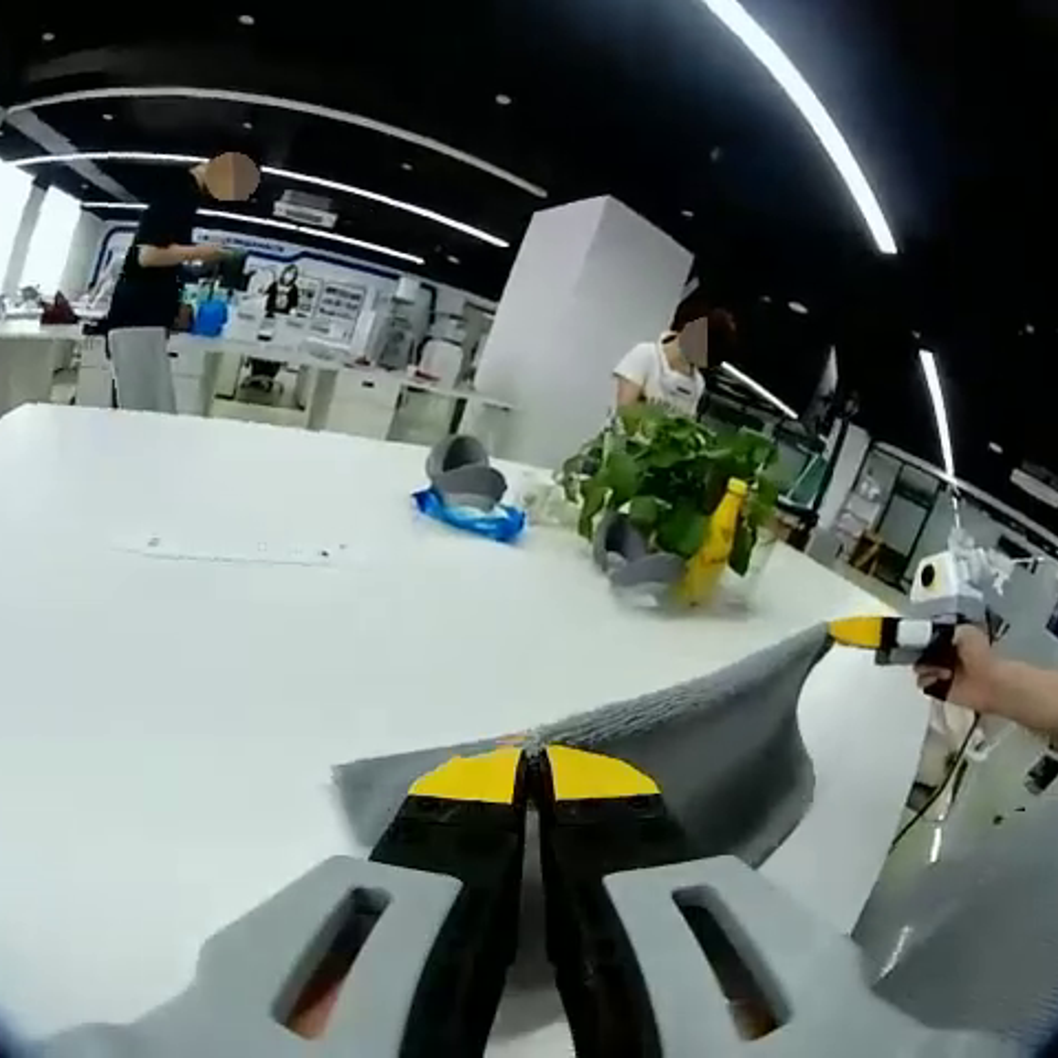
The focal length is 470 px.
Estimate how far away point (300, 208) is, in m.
4.242
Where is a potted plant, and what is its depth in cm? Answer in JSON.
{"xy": [657, 472], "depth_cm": 70.2}
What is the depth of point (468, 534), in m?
0.685
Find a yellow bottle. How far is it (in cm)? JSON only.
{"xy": [706, 567], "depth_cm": 67.9}
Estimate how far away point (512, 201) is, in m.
3.687
